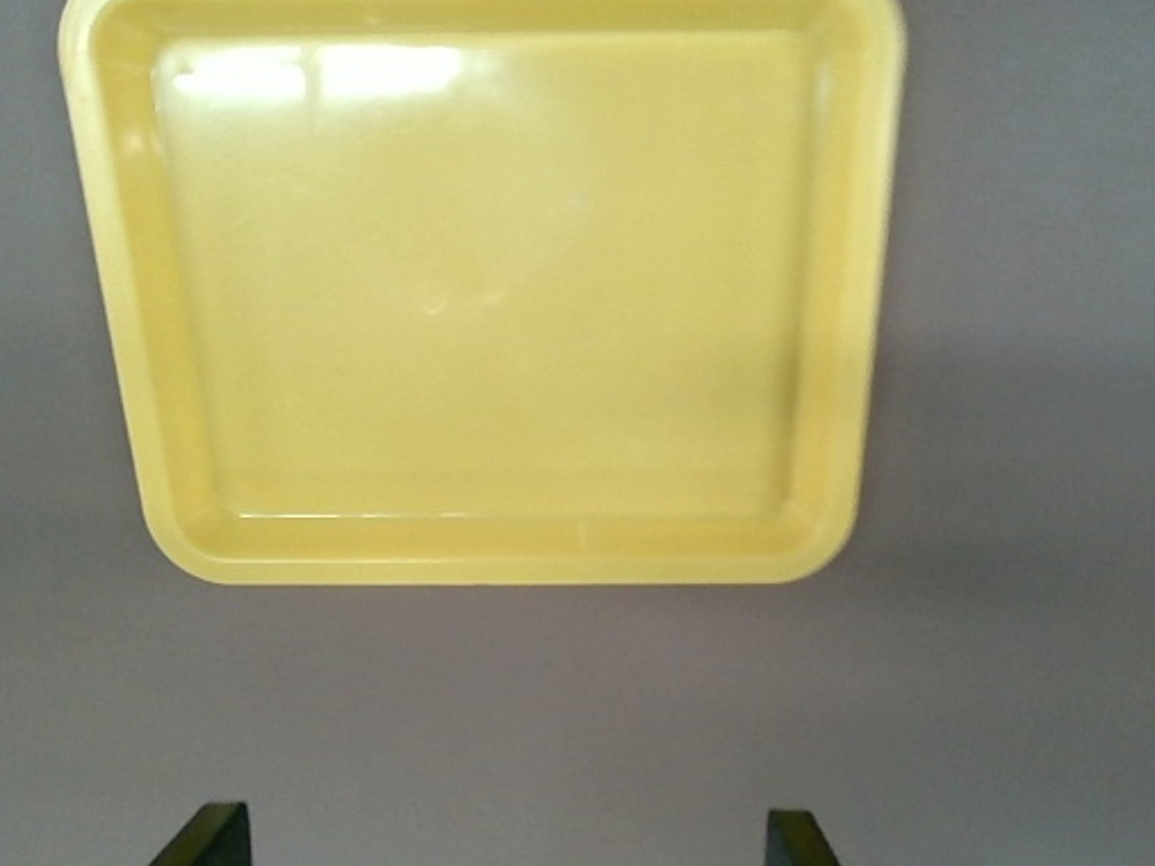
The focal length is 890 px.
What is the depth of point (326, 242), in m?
0.398
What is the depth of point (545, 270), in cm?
40.1
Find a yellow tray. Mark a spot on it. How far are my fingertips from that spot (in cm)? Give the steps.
Where the fingertips would meet: pixel (517, 828), depth: about 16.4 cm
Yellow tray: pixel (490, 251), depth: about 39.8 cm
Forward = object depth - fingertip depth = 39.8 - 16.4 = 23.4 cm
Right of the fingertips: about -2.7 cm
Down from the fingertips: about -17.5 cm
Total distance = sqrt(forward^2 + right^2 + down^2) = sqrt(23.4^2 + (-2.7)^2 + (-17.5)^2) = 29.3 cm
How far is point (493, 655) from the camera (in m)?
0.466
